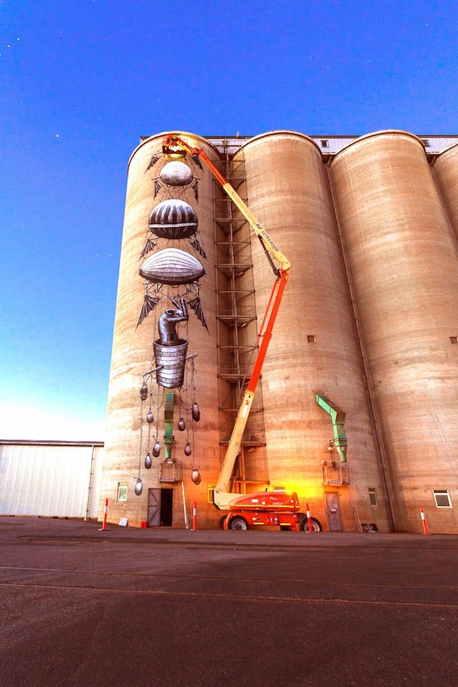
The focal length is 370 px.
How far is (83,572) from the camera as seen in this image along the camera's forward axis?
669cm

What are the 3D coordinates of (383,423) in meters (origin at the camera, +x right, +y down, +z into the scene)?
(10.57, 5.44, 25.52)

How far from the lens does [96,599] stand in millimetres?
4980

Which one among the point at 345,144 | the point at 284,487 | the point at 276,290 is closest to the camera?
the point at 284,487

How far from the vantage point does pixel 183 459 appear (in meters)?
22.2

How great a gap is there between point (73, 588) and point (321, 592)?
142 inches

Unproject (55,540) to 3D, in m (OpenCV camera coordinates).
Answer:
(-5.58, 6.32, 12.00)

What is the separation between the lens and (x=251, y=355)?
27.1m

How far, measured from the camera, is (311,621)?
412 cm

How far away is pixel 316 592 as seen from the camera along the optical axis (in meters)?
5.29

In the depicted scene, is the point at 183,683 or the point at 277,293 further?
the point at 277,293

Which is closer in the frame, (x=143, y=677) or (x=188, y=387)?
(x=143, y=677)

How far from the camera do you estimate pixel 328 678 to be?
2.95 metres

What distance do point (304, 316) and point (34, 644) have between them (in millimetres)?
23846

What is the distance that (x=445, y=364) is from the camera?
24.6 m

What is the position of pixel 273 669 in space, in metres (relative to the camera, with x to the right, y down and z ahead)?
(0.37, 2.70, 3.09)

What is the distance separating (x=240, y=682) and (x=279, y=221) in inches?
1162

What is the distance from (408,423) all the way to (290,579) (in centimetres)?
2126

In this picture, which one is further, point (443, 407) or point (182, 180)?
point (182, 180)

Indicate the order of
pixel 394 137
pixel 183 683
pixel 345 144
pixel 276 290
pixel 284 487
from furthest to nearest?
pixel 345 144 → pixel 394 137 → pixel 276 290 → pixel 284 487 → pixel 183 683

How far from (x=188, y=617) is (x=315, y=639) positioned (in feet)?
4.85

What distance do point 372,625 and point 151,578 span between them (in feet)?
12.0

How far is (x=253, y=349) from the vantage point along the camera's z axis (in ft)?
88.5
